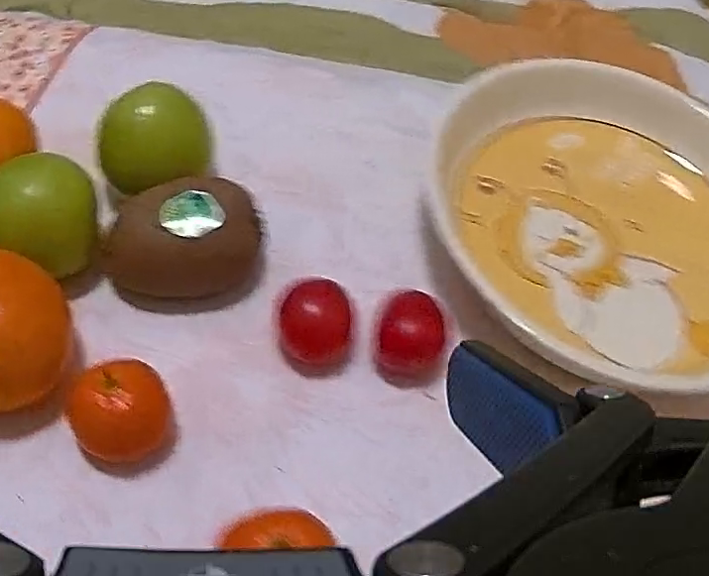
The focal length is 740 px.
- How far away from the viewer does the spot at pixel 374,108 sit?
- About 38.3 cm.
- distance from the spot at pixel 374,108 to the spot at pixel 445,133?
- About 6.5 cm.
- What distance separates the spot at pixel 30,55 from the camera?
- About 38.2 cm.
